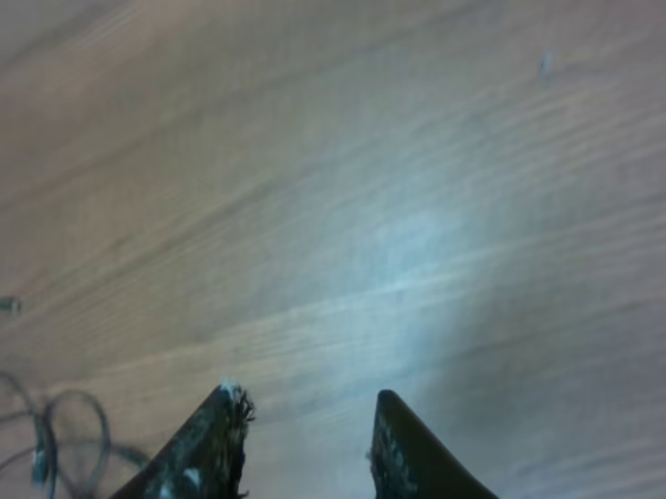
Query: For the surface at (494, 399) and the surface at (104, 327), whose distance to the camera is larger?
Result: The surface at (104, 327).
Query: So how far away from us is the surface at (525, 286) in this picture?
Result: 35.5 centimeters.
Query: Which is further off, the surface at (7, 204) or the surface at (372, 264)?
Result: The surface at (7, 204).
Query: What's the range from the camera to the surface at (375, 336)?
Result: 37.8 centimeters.
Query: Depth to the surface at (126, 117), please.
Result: 45.4 centimeters.
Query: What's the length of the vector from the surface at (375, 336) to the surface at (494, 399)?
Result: 10.3 centimeters.
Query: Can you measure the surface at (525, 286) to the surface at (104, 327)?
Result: 38.9 centimeters.
